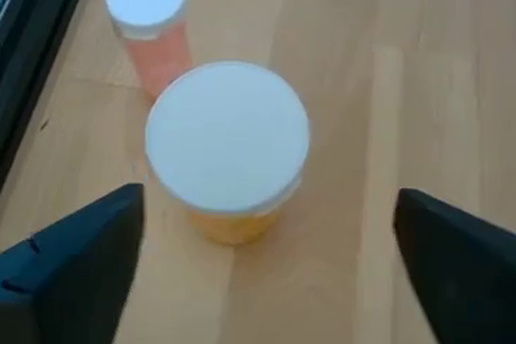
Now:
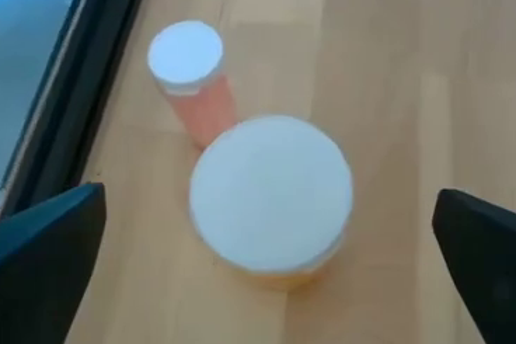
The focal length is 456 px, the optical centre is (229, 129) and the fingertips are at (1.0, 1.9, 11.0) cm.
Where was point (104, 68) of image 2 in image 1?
[53, 24]
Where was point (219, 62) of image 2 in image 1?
[180, 7]
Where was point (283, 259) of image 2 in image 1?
[237, 200]
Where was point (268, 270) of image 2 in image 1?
[220, 210]
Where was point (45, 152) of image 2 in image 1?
out of view
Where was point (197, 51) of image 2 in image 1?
out of view
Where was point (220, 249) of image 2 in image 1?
[175, 188]
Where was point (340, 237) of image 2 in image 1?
[294, 182]
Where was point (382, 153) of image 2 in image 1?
[334, 116]
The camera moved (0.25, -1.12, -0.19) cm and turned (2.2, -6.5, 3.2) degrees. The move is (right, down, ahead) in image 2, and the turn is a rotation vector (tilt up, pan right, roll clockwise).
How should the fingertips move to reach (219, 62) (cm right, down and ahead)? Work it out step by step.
In image 1: (180, 7)
Lens distortion: small
With the camera's turn undone = (180, 7) rotated by (-2.2, 6.5, -3.2) degrees = (226, 28)
Disparity in y = 28 − 62 = -34 px
Pixels from centre = 28 − 129 = -101 px
Depth = (focal length × move down − pixels from centre × move ahead) ÷ disparity = (456 × (-1.12) − (-101) × (-0.19)) ÷ (-34) = (-510.72 − 19.19) ÷ (-34) = -529.91 ÷ (-34) = 15.6 cm
Right of the camera = (x − centre x) × depth ÷ focal length = (219 − 229) × 15.6 ÷ 456 = -0.3 cm
Down from the camera = (y − centre y) × depth ÷ focal length = (62 − 129) × 15.6 ÷ 456 = -2.3 cm
From the fingertips = (right, down, depth) − fingertips = (-0.3, -2.3, 15.6) − (1.0, 1.9, 11.0) = (-1.3, -4.2, 4.6) cm
Between the fingers? no
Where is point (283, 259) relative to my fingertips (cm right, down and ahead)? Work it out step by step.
In image 1: (237, 200)
Lens distortion: small
With the camera's turn undone = (237, 200) rotated by (-2.2, 6.5, -3.2) degrees = (294, 217)
Disparity in y = 217 − 259 = -42 px
Pixels from centre = 217 − 129 = 88 px
Depth = (focal length × move down − pixels from centre × move ahead) ÷ disparity = (456 × (-1.12) − 88 × (-0.19)) ÷ (-42) = (-510.72 − (-16.72)) ÷ (-42) = -494 ÷ (-42) = 11.8 cm
Right of the camera = (x − centre x) × depth ÷ focal length = (283 − 229) × 11.8 ÷ 456 = 1.4 cm
Down from the camera = (y − centre y) × depth ÷ focal length = (259 − 129) × 11.8 ÷ 456 = 3.4 cm
From the fingertips = (right, down, depth) − fingertips = (1.4, 3.4, 11.8) − (1.0, 1.9, 11.0) = (0.4, 1.5, 0.8) cm
Between the fingers? maybe
